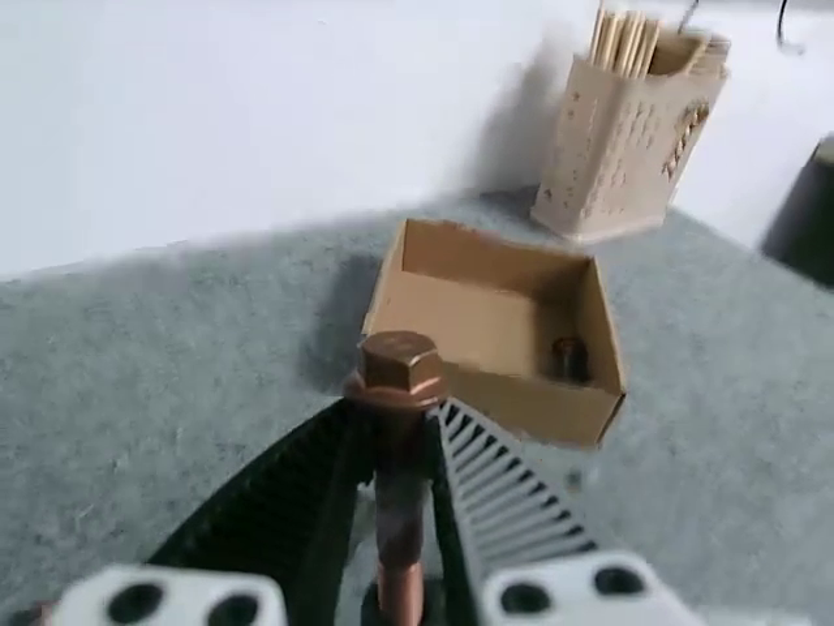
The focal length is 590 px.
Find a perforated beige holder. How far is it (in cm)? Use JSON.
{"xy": [627, 131], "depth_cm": 47.9}
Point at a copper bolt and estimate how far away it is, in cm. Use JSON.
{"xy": [398, 384], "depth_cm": 11.5}
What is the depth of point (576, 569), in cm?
7.5
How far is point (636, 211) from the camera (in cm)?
56.1
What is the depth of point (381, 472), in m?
0.123
